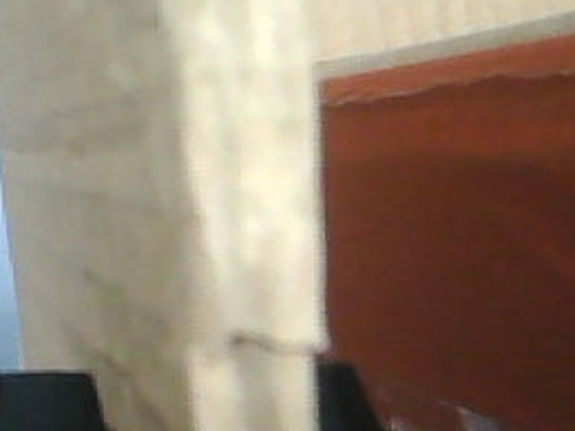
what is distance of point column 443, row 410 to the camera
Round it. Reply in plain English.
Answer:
In this image, the depth of point column 443, row 410 is roughly 25 cm.
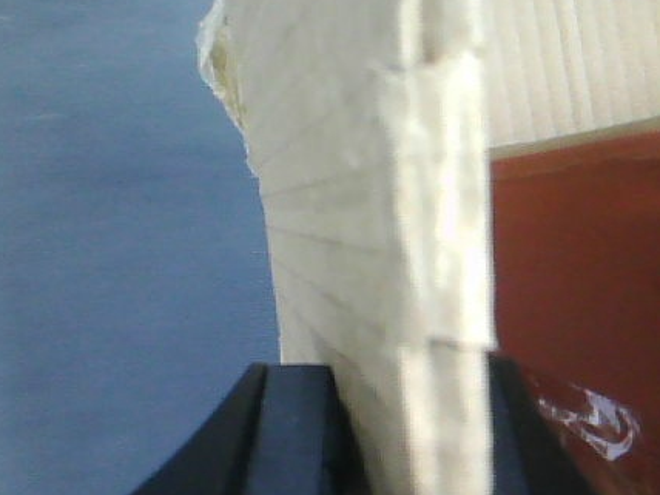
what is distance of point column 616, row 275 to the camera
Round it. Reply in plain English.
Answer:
In this image, the depth of point column 616, row 275 is roughly 17 cm.
